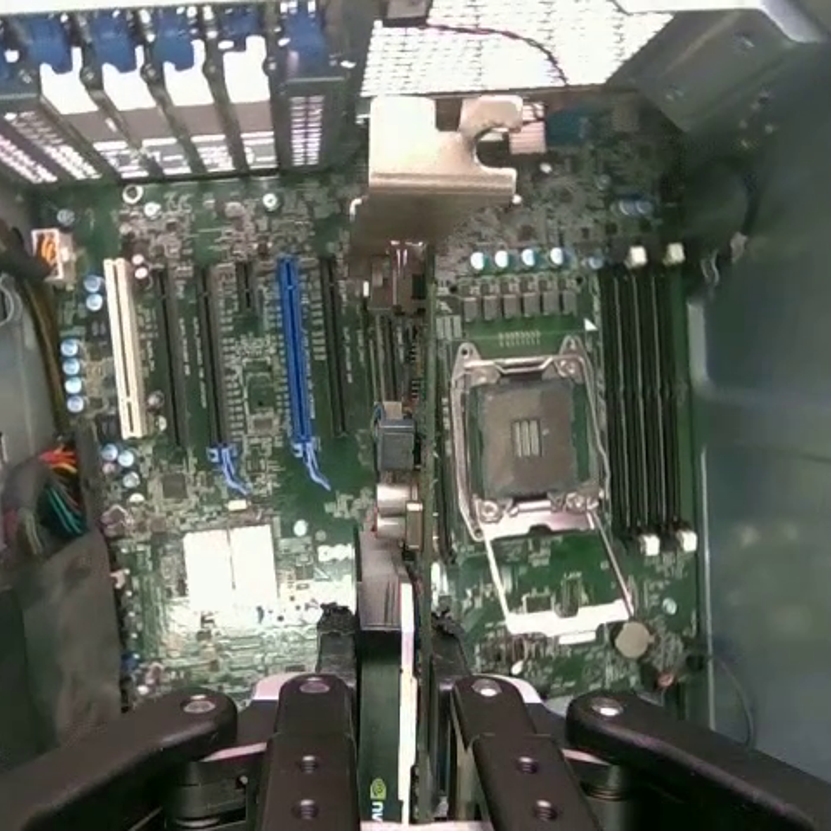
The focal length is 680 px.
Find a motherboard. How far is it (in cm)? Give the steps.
Location: (246, 388)
Endpoints: (100, 439), (687, 390)
Apparent size = √((687 - 100)² + (439 - 390)²) = 589 px
Real size ≈ 30.4 cm
Distance = focal length × real size / apparent size = 680 × 30.4 / 589 = 35.1 cm
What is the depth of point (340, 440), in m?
0.35
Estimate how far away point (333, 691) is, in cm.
10.5
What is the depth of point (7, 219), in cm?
30.5
